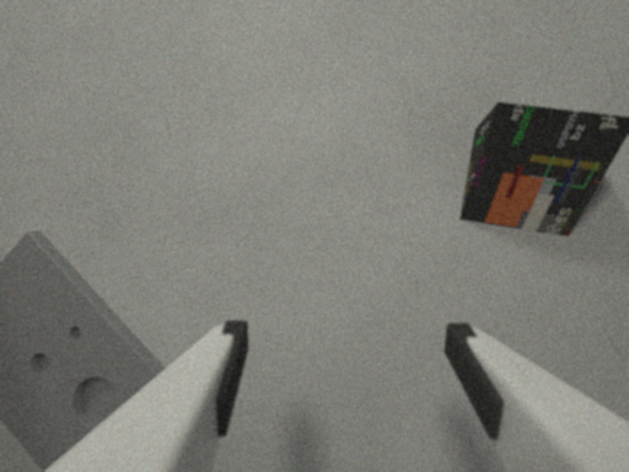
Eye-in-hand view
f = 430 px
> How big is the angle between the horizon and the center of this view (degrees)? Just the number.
81
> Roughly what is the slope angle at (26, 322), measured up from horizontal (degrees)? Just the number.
0
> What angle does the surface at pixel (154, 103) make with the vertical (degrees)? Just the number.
90
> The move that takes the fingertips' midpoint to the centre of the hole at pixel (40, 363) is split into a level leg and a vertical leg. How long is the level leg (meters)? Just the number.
0.15
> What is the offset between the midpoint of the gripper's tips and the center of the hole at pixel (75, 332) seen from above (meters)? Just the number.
0.13
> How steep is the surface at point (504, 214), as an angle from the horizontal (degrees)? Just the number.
43
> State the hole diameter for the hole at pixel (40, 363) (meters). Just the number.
0.01
